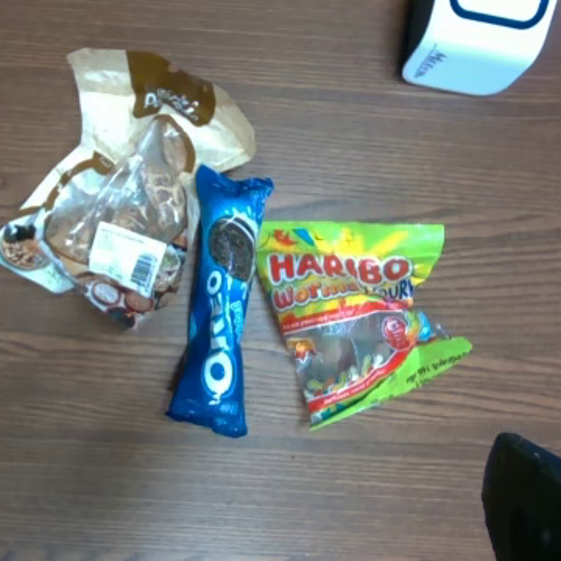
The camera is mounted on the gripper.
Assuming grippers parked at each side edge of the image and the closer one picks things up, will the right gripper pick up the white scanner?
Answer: Yes
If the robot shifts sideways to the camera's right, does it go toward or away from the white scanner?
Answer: Toward
